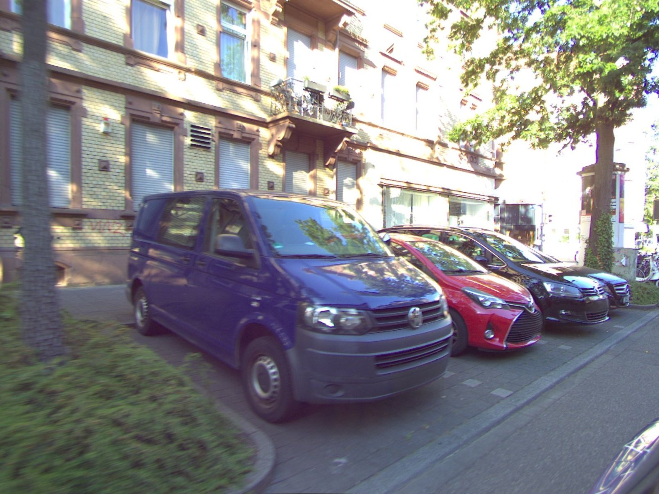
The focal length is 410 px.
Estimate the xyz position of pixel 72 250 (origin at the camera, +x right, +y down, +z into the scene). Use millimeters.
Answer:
(-5515, 83, 8483)

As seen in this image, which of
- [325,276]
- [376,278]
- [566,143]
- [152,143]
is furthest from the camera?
[566,143]

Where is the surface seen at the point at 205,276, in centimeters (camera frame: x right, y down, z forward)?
(-124, 28, 403)

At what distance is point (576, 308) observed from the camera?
21.8 ft

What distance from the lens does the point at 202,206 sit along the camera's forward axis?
4.42 m

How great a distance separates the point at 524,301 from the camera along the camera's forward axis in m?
5.33

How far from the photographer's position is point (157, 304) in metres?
5.03

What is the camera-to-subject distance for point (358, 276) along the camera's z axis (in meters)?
3.26

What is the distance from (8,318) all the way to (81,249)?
500 cm

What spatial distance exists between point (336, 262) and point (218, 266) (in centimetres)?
123

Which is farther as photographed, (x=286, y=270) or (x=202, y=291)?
(x=202, y=291)

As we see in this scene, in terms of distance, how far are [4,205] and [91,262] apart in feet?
6.24

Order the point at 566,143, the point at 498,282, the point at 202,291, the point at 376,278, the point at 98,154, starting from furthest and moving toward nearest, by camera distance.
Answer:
the point at 566,143, the point at 98,154, the point at 498,282, the point at 202,291, the point at 376,278

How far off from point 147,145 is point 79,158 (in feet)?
5.37

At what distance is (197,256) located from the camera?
414cm

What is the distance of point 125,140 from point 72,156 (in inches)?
46.8

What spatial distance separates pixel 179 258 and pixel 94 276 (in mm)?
5525

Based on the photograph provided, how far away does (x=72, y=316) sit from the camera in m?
5.65

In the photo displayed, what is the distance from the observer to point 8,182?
7.76 meters

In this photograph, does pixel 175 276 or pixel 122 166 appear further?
pixel 122 166

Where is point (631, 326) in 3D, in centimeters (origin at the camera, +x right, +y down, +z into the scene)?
(530, 135, 749)

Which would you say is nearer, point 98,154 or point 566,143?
point 98,154

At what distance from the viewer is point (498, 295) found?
5.26 m
